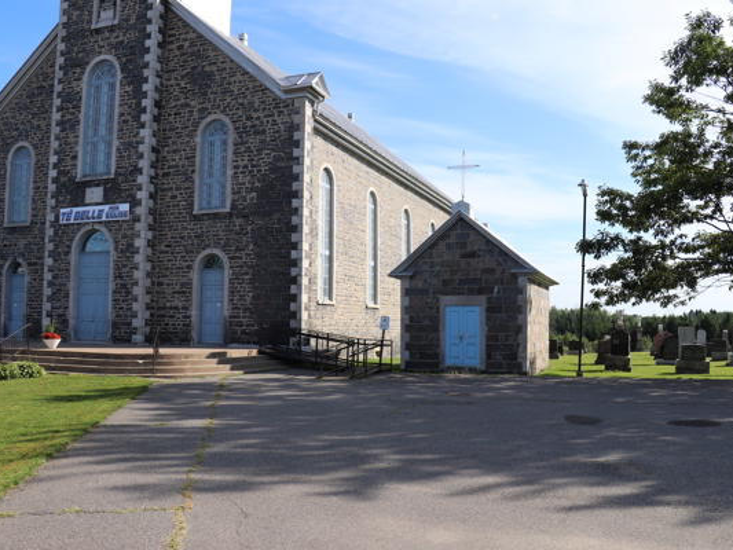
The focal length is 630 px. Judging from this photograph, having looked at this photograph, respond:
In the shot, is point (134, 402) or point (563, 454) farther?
point (134, 402)

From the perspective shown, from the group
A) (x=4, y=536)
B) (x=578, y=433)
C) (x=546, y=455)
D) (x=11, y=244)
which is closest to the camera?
(x=4, y=536)

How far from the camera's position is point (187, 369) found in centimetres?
1528

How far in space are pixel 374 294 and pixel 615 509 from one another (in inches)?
800

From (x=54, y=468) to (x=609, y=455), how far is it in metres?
6.13

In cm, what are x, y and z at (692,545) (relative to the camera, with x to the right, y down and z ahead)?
(240, 199, 455)

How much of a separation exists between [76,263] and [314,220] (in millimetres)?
8388

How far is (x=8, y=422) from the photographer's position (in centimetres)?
912

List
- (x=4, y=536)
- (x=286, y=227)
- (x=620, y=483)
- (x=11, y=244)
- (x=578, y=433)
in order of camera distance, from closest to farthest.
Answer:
(x=4, y=536) < (x=620, y=483) < (x=578, y=433) < (x=286, y=227) < (x=11, y=244)

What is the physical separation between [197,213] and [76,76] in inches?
278

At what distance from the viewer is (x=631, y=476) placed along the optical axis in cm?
636

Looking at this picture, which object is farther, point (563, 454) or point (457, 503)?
point (563, 454)

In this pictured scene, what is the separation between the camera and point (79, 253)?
855 inches

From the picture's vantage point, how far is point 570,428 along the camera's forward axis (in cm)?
896

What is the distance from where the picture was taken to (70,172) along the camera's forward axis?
21874 millimetres

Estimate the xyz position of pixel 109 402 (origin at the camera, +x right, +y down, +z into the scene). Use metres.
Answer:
(-4.37, 2.17, 10.84)

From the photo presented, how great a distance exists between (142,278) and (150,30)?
824cm

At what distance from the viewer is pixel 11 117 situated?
952 inches

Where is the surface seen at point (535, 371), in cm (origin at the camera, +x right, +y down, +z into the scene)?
(504, 289, 1858)

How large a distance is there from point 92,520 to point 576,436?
5.99 meters

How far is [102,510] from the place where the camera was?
5.34 m

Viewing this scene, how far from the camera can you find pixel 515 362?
17136 millimetres

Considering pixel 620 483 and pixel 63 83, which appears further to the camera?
pixel 63 83
